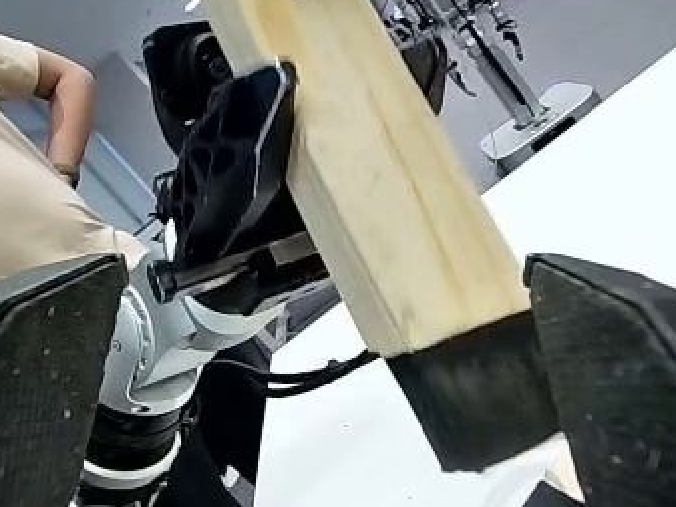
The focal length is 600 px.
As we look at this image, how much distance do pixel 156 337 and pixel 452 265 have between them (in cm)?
21.6

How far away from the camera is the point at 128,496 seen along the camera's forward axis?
35.3 cm

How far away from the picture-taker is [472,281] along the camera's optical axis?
124mm

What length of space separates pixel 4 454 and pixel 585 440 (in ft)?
0.241

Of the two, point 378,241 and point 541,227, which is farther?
point 541,227

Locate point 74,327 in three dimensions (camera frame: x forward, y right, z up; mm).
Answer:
(79, -34, -10)

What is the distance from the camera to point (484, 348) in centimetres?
12.2

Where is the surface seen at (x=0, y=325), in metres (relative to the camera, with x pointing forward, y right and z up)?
(0.063, -0.035, -0.007)

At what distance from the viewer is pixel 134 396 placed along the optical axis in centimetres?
32.0

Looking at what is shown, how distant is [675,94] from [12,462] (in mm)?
614

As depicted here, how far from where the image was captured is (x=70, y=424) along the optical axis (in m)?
0.081

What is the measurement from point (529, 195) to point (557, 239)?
118 mm

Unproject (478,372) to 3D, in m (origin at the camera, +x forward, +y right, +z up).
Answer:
(0.121, 0.028, -0.024)

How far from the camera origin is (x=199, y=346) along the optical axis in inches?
12.07

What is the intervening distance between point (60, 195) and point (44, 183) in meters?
0.028

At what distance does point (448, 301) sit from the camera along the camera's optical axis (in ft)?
0.398

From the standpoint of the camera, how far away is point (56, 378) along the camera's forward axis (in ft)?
0.246

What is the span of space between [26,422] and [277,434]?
469 millimetres

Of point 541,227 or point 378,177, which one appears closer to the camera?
point 378,177

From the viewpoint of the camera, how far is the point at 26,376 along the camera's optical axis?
69 millimetres
